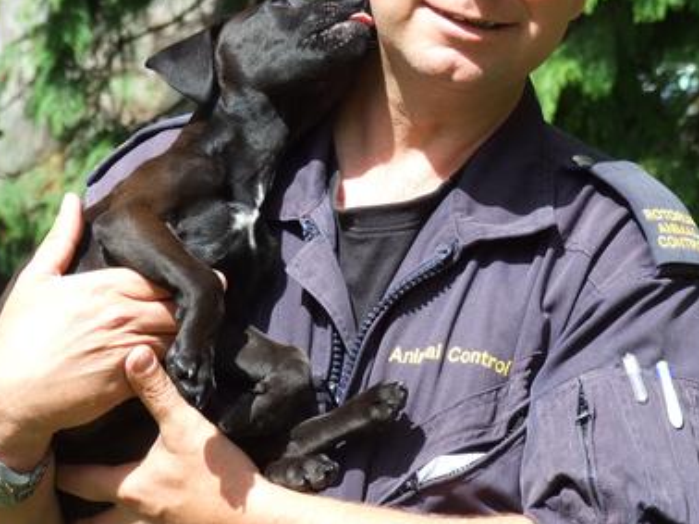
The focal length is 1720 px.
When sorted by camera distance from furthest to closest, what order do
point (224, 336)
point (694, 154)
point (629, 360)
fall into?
point (694, 154)
point (224, 336)
point (629, 360)

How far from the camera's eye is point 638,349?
8.18 feet

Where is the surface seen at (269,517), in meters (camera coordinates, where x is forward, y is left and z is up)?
(2.57, 0.12, -0.38)

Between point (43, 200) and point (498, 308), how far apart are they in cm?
396

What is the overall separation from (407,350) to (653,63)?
3.16 m

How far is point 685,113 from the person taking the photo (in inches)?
224

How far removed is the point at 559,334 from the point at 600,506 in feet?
0.92

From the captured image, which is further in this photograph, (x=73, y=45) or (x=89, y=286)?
(x=73, y=45)

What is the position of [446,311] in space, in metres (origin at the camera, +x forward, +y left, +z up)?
(2.63, -0.15, -0.08)

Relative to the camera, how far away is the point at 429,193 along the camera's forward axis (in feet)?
9.11

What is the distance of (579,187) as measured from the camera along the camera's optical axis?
272cm

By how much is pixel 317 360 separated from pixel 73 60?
372 centimetres

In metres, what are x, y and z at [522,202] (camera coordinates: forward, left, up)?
(2.69, -0.27, 0.09)

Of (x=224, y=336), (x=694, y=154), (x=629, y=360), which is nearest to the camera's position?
(x=629, y=360)

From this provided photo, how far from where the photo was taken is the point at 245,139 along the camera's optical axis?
322cm

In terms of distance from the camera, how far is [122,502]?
8.92ft

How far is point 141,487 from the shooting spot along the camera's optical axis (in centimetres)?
268

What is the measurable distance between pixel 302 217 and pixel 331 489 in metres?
0.44

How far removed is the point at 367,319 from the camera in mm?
2698

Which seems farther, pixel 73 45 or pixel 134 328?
pixel 73 45

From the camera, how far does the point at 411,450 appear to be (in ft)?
8.67

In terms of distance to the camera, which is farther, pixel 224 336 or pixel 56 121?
pixel 56 121

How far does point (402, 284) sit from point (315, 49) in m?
0.63
